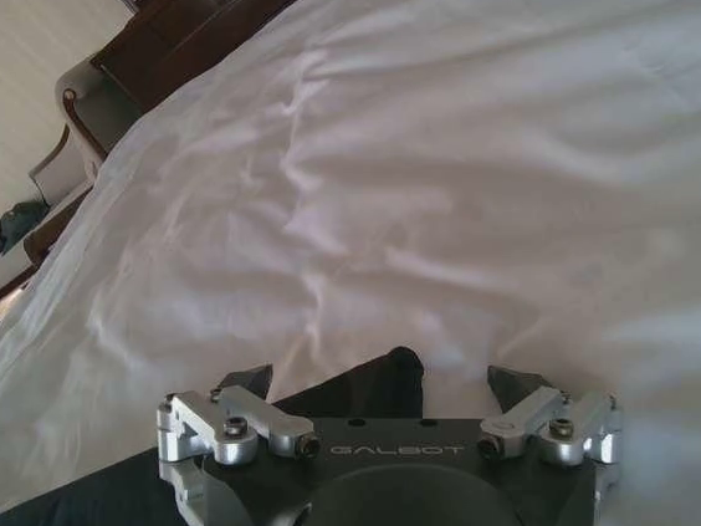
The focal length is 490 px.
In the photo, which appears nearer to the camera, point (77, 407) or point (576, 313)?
point (576, 313)

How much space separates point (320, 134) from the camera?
1.545 ft

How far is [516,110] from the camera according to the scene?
0.997ft

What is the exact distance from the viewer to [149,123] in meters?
1.241

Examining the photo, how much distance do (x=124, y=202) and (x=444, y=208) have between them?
2.138 feet

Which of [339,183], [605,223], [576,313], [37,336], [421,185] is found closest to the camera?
[576,313]

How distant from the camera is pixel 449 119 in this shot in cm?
34.5

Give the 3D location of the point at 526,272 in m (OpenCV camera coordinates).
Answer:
(0.082, 0.005, 0.226)

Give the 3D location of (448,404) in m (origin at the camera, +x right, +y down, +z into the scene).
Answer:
(0.041, 0.059, 0.202)

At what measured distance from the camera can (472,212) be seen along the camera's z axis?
0.913ft

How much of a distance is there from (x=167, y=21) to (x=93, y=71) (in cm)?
49.9

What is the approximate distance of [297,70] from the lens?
0.668m

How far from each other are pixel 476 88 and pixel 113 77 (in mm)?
2914

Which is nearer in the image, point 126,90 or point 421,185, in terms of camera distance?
point 421,185

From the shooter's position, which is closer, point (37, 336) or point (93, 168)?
point (37, 336)

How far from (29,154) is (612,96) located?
4040mm

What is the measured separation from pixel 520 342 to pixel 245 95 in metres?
0.712

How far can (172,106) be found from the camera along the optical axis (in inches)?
48.57

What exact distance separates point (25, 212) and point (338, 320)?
3.831 m

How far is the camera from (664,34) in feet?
0.832

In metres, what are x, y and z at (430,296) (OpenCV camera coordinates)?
(0.043, 0.018, 0.258)

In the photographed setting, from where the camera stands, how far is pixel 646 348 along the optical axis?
0.156m

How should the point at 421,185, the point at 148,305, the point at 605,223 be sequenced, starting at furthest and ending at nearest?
the point at 148,305 > the point at 421,185 > the point at 605,223
